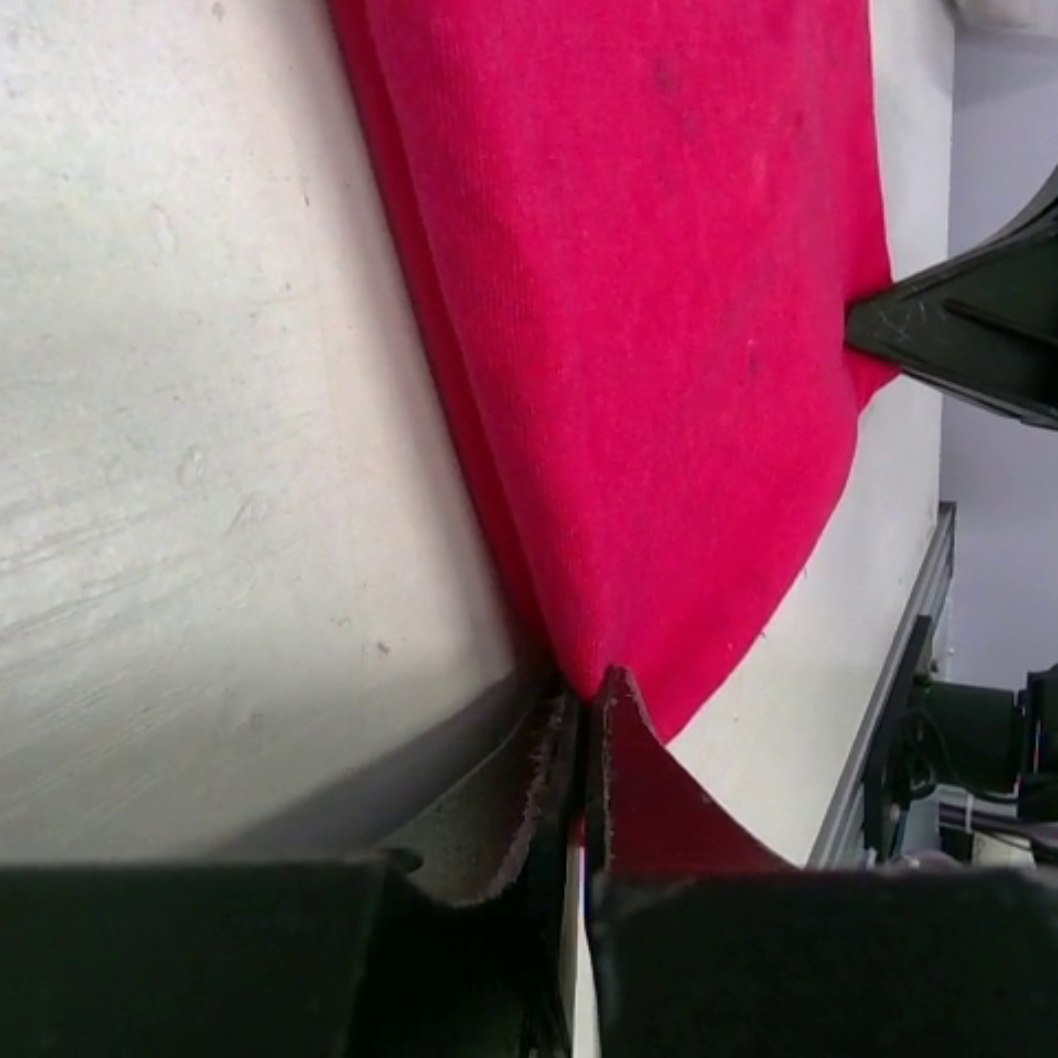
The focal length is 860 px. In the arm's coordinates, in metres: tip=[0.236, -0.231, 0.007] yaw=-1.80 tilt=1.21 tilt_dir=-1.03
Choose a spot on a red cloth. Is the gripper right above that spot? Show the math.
Red cloth: at (631, 186)
Spot straight below the gripper: (558, 672)
Error right in the picture ≈ 0.004 m
Error up in the picture ≈ 0.082 m
Picture right, in the arm's axes = (cos(yaw), sin(yaw)) = (cos(-1.80), sin(-1.80)) = (-0.227, -0.974)
Picture up, in the arm's axes = (-sin(yaw), cos(yaw)) = (0.974, -0.227)
Move = error right × picture right + error up × picture up = 0.004 × (-0.227, -0.974) + 0.082 × (0.974, -0.227) = (0.079, -0.023) m
Target = tip + move = (0.236, -0.231) + (0.079, -0.023) = (0.315, -0.254) m
Distance to move = √(0.079² + (-0.023)²) = 0.082 m
Lined up (within 0.02 m)? 0.082 ≥ 0.02, so no
